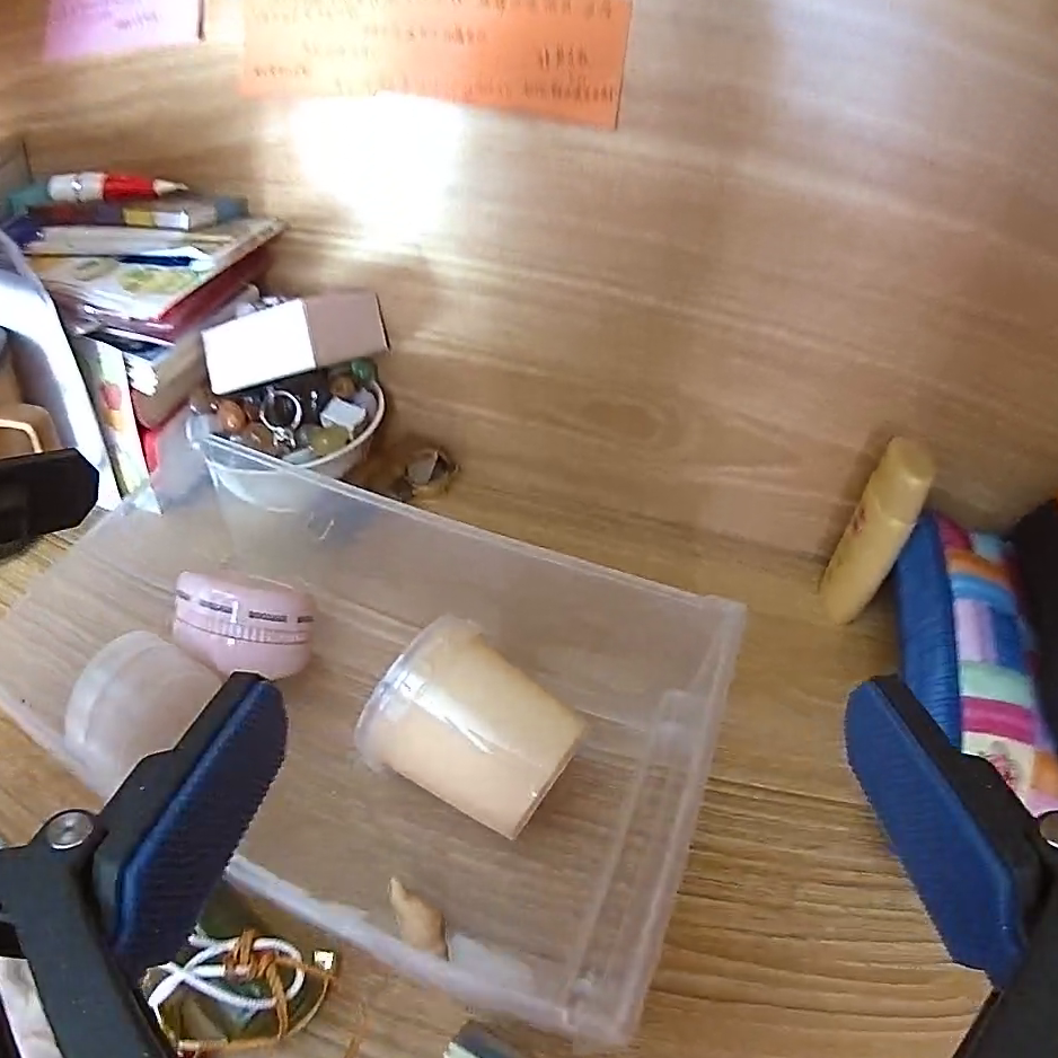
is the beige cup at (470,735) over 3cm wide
yes

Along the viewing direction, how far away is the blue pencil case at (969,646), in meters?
0.260m

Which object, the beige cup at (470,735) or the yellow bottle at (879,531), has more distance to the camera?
the yellow bottle

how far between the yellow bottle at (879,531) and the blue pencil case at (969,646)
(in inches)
2.9in

